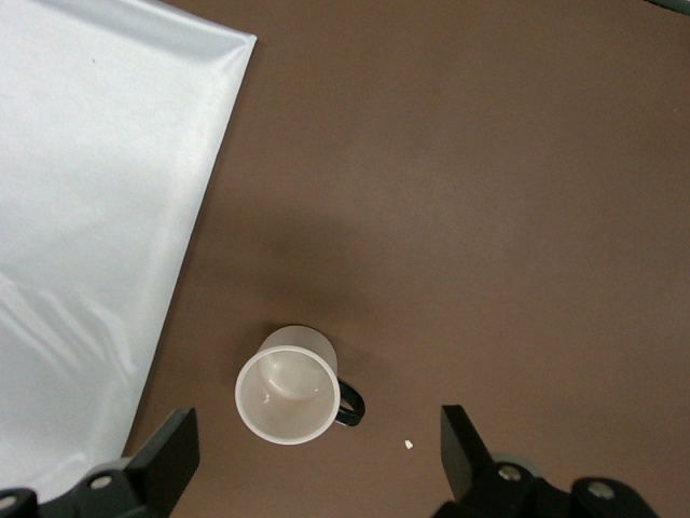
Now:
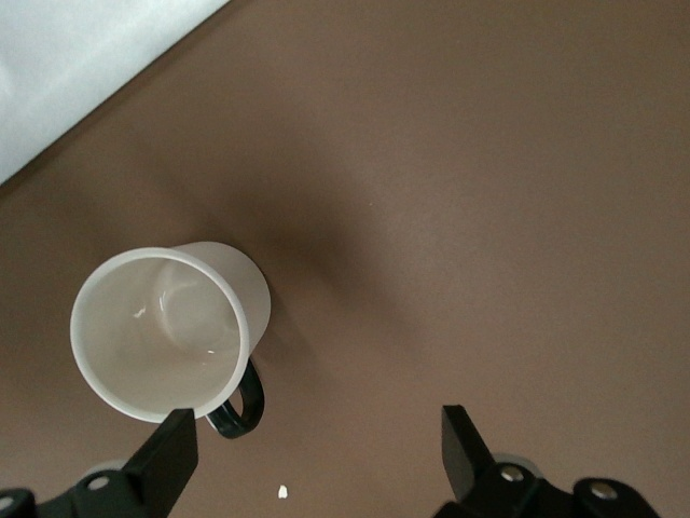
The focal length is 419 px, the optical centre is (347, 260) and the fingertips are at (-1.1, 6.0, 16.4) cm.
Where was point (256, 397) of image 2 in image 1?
[355, 397]
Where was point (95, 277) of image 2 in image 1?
[239, 390]
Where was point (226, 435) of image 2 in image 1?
[352, 424]
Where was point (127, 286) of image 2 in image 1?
[253, 385]
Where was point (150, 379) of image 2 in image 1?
[294, 422]
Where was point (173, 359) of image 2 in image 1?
[298, 406]
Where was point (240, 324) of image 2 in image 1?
[322, 364]
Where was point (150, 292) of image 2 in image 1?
[264, 381]
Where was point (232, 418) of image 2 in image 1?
[349, 413]
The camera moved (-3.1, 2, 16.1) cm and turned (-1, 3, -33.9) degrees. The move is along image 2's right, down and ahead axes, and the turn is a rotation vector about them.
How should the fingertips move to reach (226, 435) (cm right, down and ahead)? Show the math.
Match in image 1: (352, 424)
Lens distortion: small
With the camera's turn undone = (352, 424) rotated by (1, -3, 33.9) degrees = (241, 386)
Disparity in y = 386 - 435 = -49 px
Pixels from centre = 386 - 260 = 126 px
Depth = (focal length * move down - pixels from centre * move ahead) / disparity = (419 * 2 - 126 * 16.1) / (-49) = (838 - 2028.6) / (-49) = -1190.6 / (-49) = 24.3 cm
Right of the camera = (x - centre x) * depth / focal length = (226 - 347) * 24.3 / 419 = -7.0 cm
Down from the camera = (y - centre y) * depth / focal length = (435 - 260) * 24.3 / 419 = 10.1 cm
From the fingertips = (right, down, depth) - fingertips = (-7.0, 10.1, 24.3) - (-1.1, 6.0, 16.4) = (-5.9, 4.1, 7.9) cm
Between the fingers? no
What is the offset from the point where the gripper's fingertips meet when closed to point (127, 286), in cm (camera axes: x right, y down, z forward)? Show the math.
Match in image 1: (253, 385)
Lens distortion: small
With the camera's turn undone = (253, 385) rotated by (1, -3, 33.9) degrees = (179, 299)
Disparity in x = 179 - 127 = 52 px
Pixels from centre = 179 - 347 = -168 px
Depth = (focal length * move right - pixels from centre * move ahead) / disparity = (419 * (-3.1) - (-168) * 16.1) / 52 = (-1298.9 - (-2704.8)) / 52 = 1405.9 / 52 = 27.0 cm
Right of the camera: about -14.4 cm
Down from the camera: about 1.7 cm
From the fingertips = (right, down, depth) - fingertips = (-14.4, 1.7, 27.0) - (-1.1, 6.0, 16.4) = (-13.3, -4.3, 10.6) cm
Between the fingers? no
